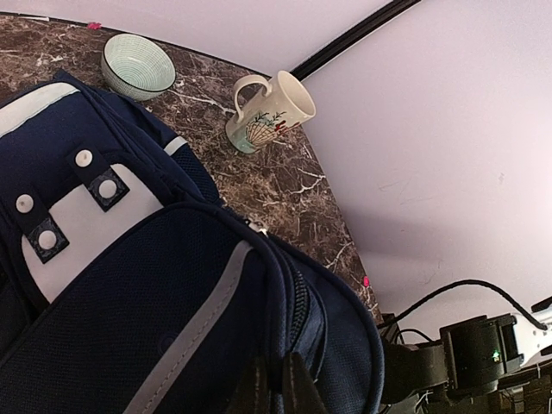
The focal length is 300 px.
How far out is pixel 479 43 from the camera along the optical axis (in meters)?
0.51

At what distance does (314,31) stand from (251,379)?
0.78 metres

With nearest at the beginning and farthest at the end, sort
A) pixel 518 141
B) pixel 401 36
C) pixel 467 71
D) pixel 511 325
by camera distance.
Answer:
pixel 511 325
pixel 518 141
pixel 467 71
pixel 401 36

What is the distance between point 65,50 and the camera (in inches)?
12.19

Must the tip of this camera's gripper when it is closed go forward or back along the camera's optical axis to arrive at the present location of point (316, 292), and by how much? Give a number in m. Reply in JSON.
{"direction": "forward", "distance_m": 0.026}

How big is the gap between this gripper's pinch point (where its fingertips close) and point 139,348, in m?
0.06

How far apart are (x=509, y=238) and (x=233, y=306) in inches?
27.44

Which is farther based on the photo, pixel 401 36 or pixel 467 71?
pixel 401 36

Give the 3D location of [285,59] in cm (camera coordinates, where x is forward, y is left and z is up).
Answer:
(73.5, -4.5, 40.5)

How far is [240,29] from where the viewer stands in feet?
1.85

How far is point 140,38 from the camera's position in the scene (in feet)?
1.15

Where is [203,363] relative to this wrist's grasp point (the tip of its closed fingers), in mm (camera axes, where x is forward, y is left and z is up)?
(14, 28, -9)

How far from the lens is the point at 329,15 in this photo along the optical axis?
1.993ft

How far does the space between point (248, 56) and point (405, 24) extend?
0.42 m

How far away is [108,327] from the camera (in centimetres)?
11.5

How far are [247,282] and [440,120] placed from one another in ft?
2.24

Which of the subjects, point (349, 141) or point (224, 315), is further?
point (349, 141)

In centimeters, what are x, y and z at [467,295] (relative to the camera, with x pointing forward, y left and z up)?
(59.0, -48.6, -21.3)

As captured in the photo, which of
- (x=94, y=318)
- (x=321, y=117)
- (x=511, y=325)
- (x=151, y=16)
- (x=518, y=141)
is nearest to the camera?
(x=94, y=318)

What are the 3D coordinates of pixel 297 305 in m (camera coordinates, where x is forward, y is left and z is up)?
(0.107, -0.011, -0.037)

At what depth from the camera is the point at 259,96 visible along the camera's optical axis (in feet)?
1.46

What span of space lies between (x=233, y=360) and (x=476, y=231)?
2.246ft

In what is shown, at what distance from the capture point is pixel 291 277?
115 mm

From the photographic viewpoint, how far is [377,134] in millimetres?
708

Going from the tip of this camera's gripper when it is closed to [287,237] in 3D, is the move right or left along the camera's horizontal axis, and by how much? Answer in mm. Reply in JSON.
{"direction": "right", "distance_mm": 31}

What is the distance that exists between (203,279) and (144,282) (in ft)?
0.10

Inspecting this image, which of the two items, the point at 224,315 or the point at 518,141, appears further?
the point at 518,141
